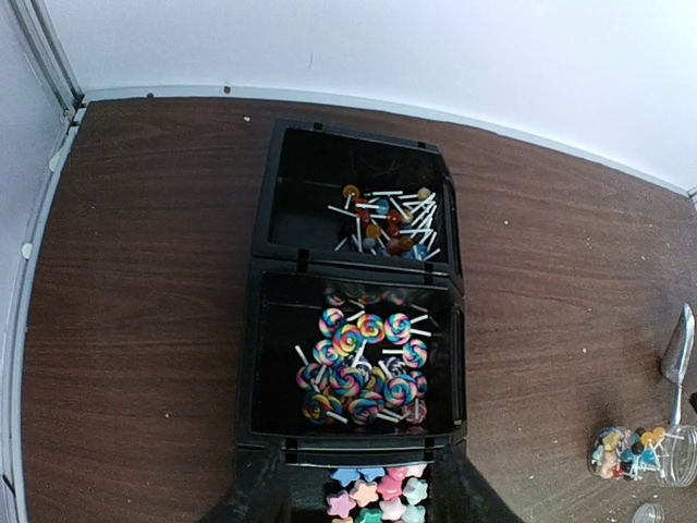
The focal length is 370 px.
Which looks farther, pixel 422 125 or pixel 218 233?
pixel 422 125

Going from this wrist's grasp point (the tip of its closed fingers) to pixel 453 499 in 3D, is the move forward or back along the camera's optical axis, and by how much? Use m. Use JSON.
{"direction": "back", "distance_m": 0.019}

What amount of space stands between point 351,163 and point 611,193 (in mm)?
437

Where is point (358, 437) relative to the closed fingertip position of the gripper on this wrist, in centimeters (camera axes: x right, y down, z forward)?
(-0.1, 4.8, 11.7)

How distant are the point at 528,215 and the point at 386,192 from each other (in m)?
0.19

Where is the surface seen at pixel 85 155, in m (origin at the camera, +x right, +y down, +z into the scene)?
(-0.291, -0.125, 0.303)

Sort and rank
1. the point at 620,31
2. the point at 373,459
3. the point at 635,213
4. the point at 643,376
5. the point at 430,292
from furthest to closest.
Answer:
the point at 635,213 > the point at 643,376 > the point at 620,31 > the point at 430,292 > the point at 373,459

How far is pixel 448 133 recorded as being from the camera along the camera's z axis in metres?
0.42

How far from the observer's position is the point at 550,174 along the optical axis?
1.458 feet

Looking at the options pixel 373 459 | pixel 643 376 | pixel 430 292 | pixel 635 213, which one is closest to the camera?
pixel 373 459

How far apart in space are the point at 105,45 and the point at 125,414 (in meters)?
0.38

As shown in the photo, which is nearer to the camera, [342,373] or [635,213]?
[342,373]

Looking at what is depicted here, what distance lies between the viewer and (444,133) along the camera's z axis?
0.42 metres

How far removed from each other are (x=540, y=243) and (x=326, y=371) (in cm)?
29.1

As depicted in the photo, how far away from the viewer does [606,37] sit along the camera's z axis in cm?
29.7

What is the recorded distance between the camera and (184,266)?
29.7 centimetres

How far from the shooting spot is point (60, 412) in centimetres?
22.8

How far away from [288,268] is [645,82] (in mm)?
519

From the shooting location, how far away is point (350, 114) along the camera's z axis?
393 mm

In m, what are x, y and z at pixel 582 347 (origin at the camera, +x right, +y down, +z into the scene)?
(0.263, 0.087, 0.369)

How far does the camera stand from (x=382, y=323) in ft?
1.02

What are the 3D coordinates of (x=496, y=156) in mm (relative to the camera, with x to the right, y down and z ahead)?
(175, -147, 427)

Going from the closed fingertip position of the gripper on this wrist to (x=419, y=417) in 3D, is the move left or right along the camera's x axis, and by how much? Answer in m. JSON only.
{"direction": "right", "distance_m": 0.052}

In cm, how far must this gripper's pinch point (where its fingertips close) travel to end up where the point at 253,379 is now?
13.3

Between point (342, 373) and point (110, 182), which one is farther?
point (110, 182)

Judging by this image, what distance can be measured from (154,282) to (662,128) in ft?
2.40

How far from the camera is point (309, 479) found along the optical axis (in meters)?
0.26
